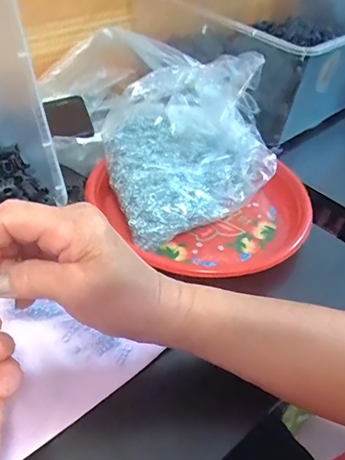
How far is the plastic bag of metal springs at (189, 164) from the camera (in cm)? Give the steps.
Edges: (172, 65), (205, 225)
True span ≈ 17.7 cm
Span in pixels = √((205 − 172)² + (225 − 65)²) = 163 px
Focal length ≈ 420 px
Depth = focal length × true span / span in pixels = 420 × 17.7 / 163 = 45.6 cm
